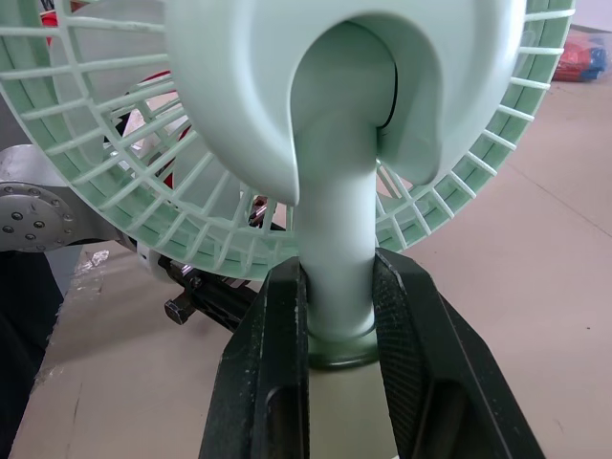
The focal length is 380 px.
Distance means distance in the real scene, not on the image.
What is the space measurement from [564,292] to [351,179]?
222 millimetres

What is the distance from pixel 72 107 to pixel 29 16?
0.79 inches

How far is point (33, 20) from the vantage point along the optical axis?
8.4 cm

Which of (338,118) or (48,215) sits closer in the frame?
(338,118)

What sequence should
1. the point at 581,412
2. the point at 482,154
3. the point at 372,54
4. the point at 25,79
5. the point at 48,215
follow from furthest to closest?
the point at 48,215 > the point at 581,412 > the point at 482,154 > the point at 25,79 > the point at 372,54

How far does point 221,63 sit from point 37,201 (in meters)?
0.202

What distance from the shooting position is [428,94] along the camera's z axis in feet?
0.191

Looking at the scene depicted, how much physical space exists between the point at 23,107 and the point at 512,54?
4.09 inches

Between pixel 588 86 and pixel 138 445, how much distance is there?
60.7 cm

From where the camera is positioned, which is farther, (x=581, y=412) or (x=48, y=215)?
(x=48, y=215)

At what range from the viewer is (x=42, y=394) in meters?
0.216

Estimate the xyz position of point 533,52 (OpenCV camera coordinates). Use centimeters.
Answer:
(6.3, -5.0, 10.4)

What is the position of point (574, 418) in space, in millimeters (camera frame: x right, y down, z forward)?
(123, 87, 171)

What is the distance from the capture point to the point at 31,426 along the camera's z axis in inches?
7.92

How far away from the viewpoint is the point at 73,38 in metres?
0.083

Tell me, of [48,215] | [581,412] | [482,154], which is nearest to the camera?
[482,154]

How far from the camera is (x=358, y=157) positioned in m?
0.069

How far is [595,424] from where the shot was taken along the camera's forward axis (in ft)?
0.553

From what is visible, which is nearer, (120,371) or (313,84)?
(313,84)

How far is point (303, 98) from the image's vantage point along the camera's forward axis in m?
0.063

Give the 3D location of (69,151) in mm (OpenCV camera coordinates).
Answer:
(-62, -20, 97)

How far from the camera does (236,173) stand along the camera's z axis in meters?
0.061

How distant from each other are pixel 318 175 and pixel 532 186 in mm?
315
